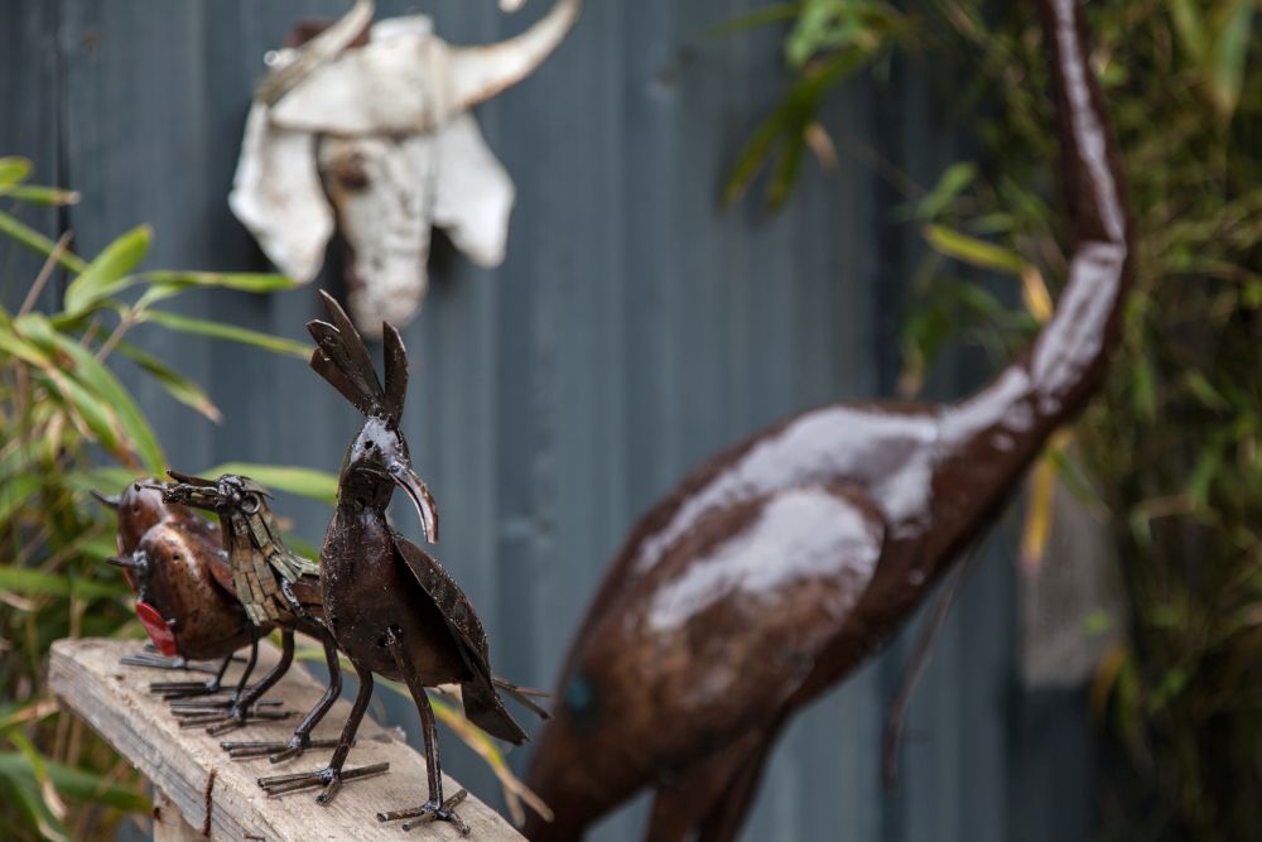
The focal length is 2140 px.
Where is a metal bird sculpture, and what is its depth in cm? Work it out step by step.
Pixel: (391, 573)
Endpoints: (323, 293), (429, 819)
Span in pixels = sqrt((429 - 323)^2 + (819 - 293)^2) = 537 px
True span: about 22.3 cm
Distance = focal length * true span / span in pixels = 2140 * 22.3 / 537 = 88.9 cm
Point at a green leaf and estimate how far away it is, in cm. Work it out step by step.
Pixel: (194, 279)
Endpoints: (101, 292), (293, 282)
Span in pixels = sqrt((293 - 101)^2 + (292 - 282)^2) = 192 px
True span: about 11.8 cm
Distance = focal length * true span / span in pixels = 2140 * 11.8 / 192 = 131.5 cm
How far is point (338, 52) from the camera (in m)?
1.509
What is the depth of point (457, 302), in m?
1.714
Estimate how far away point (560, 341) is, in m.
1.833
